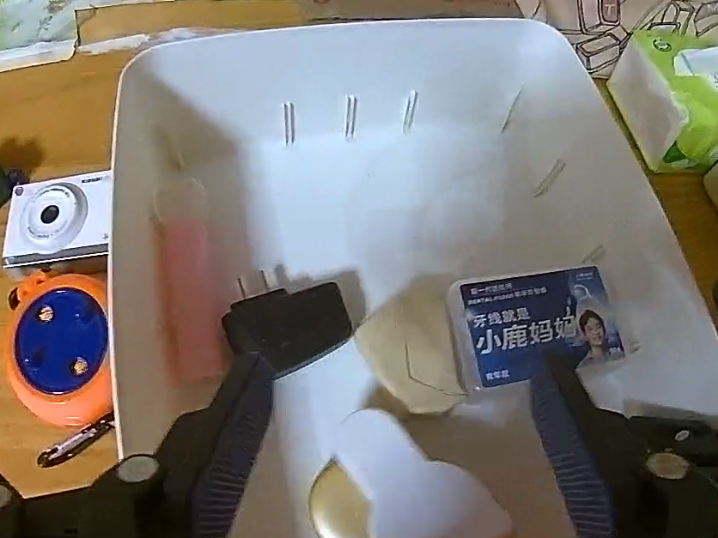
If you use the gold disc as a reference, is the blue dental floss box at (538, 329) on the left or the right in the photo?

Right.

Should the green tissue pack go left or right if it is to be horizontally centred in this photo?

Left.

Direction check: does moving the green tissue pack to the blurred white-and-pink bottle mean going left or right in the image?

Left.

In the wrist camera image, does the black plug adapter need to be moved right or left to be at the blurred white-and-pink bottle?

Right.

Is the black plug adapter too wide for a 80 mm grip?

No.

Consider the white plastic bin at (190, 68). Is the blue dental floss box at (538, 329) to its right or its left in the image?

Right.

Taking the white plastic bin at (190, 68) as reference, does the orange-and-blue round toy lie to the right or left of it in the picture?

Left.

